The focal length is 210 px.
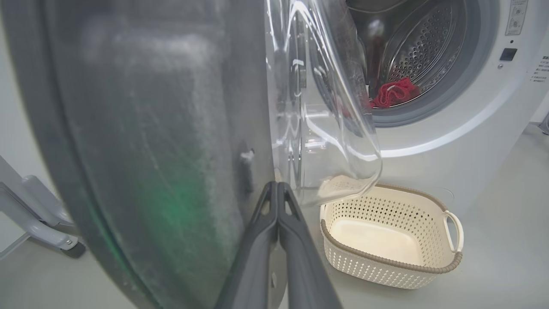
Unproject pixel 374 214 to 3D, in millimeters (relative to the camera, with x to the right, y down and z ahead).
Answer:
(293, 148, 609)

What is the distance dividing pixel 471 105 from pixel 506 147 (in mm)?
137

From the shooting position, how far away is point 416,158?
0.51 m

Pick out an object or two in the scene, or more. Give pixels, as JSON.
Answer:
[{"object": "door", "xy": [149, 150]}]

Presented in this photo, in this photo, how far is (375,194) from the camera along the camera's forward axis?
22.73 inches

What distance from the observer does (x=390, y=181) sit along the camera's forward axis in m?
0.57

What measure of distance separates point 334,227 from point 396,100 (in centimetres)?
38.3

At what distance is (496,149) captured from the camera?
0.44m

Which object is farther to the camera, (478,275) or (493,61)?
(478,275)

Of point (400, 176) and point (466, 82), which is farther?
point (400, 176)

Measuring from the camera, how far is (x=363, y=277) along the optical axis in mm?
483

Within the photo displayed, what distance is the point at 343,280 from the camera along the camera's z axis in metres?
0.51

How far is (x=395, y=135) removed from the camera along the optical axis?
50.2 centimetres

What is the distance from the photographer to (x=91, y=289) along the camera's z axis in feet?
1.47

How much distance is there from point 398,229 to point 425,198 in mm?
113

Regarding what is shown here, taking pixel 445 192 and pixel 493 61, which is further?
pixel 445 192

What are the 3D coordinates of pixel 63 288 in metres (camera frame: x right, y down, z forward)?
(-0.488, 0.287, 0.446)

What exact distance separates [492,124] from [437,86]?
0.447ft
